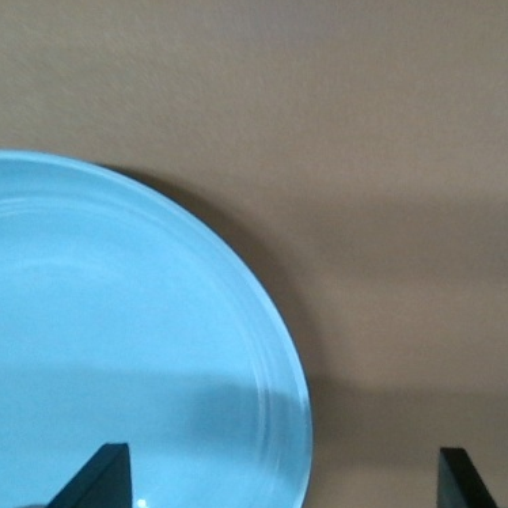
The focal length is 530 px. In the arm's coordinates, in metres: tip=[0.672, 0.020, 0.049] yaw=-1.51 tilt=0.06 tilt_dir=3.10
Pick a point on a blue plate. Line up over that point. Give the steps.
Blue plate: pixel (68, 314)
Going straight down, the gripper lands at: (294, 417)
Offset right in the picture ≈ -0.085 m
Offset up in the picture ≈ 0.036 m
Picture right, in the arm's axes = (cos(yaw), sin(yaw)) = (cos(-1.51), sin(-1.51)) = (0.061, -0.998)
Picture up, in the arm's axes = (-sin(yaw), cos(yaw)) = (0.998, 0.061)
Move = offset right · picture right + offset up · picture up = -0.085 · (0.061, -0.998) + 0.036 · (0.998, 0.061) = (0.031, 0.087) m
Goal = tip + move = (0.672, 0.020) + (0.031, 0.087) = (0.703, 0.107) m
Distance to move = √(0.031² + 0.087²) = 0.092 m
Lined up before moving (within 0.02 m)? 0.092 ≥ 0.02, so no
